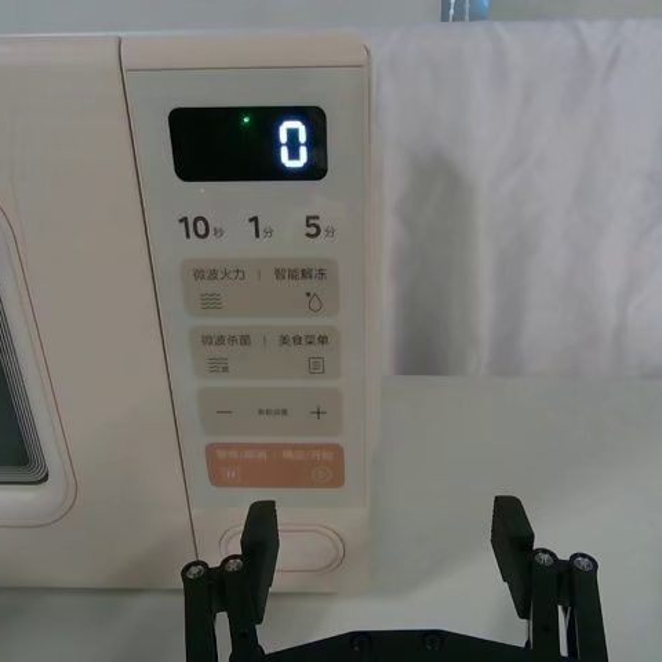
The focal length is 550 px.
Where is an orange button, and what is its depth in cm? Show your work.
Location: (275, 466)
Endpoints: (207, 465), (344, 465)
Span in the image = 344 − 207 = 137 px
Actual span ≈ 5.8 cm
Distance from the camera = focal length × actual span ÷ span in the image = 550 × 5.8 ÷ 137 = 23.3 cm
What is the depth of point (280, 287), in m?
0.20
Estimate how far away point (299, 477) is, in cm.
23.4
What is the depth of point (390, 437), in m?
0.41
